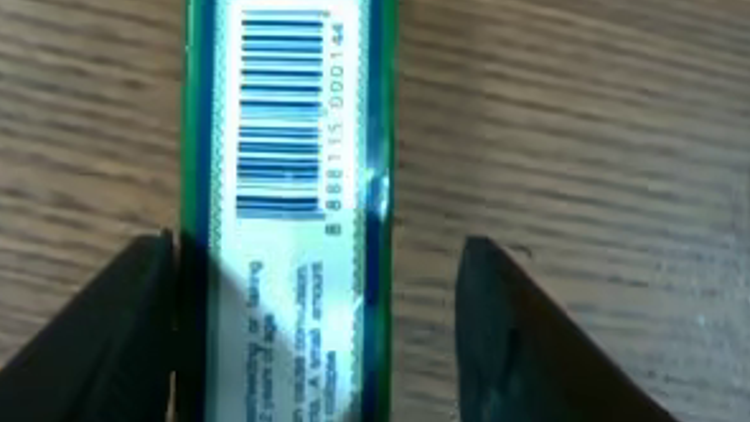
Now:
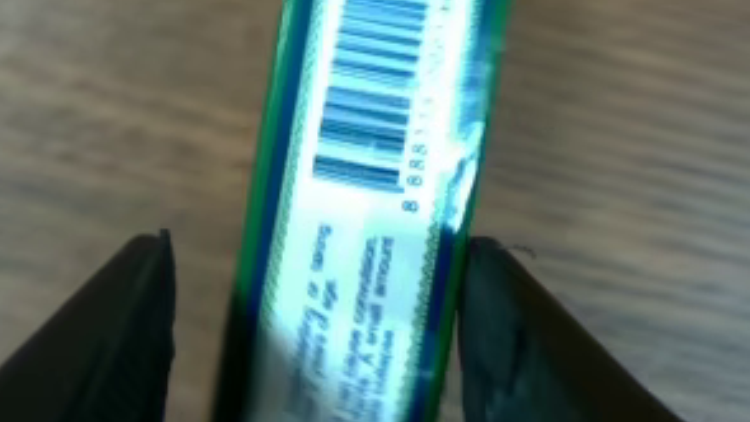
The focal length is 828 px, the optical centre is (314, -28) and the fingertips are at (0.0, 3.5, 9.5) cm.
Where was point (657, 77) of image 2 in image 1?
[526, 108]
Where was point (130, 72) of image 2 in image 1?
[13, 126]
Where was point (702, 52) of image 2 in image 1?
[566, 81]
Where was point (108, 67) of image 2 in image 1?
out of view
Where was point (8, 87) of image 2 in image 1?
out of view
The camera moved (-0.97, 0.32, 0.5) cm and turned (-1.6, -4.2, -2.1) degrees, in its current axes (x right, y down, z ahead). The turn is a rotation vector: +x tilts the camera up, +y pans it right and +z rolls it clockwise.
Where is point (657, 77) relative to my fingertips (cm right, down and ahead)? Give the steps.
Match in image 1: (526, 108)
Lens distortion: small
Without the rotation = (526, 108) rotated by (1.6, 4.2, 2.1) degrees = (586, 96)
Shift in x = 586 - 657 = -71 px
Pixels from centre = 586 - 314 = 272 px
Depth = (focal length * move right - pixels from centre * move ahead) / shift = (828 * (-0.97) - 272 * 0.5) / (-71) = (-803.16 - 136) / (-71) = -939.16 / (-71) = 13.2 cm
Right of the camera = (x - centre x) * depth / focal length = (657 - 314) * 13.2 / 828 = 5.5 cm
Down from the camera = (y - centre y) * depth / focal length = (77 - (-28)) * 13.2 / 828 = 1.7 cm
Offset = (right, down, depth) - fingertips = (5.5, 1.7, 13.2) - (0.0, 3.5, 9.5) = (5.5, -1.8, 3.7) cm
Is that point where the fingertips would close? no
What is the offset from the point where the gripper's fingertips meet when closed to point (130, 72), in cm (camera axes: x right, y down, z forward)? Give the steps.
Match in image 1: (13, 126)
Lens distortion: small
Without the rotation = (13, 126) rotated by (1.6, 4.2, 2.1) degrees = (76, 89)
Shift in x = 76 - 130 = -54 px
Pixels from centre = 76 - 314 = -238 px
Depth = (focal length * move right - pixels from centre * move ahead) / shift = (828 * (-0.97) - (-238) * 0.5) / (-54) = (-803.16 - (-119)) / (-54) = -684.16 / (-54) = 12.7 cm
Right of the camera = (x - centre x) * depth / focal length = (130 - 314) * 12.7 / 828 = -2.8 cm
Down from the camera = (y - centre y) * depth / focal length = (72 - (-28)) * 12.7 / 828 = 1.5 cm
Offset = (right, down, depth) - fingertips = (-2.8, 1.5, 12.7) - (0.0, 3.5, 9.5) = (-2.8, -2.0, 3.2) cm
Is that point where the fingertips would close? no
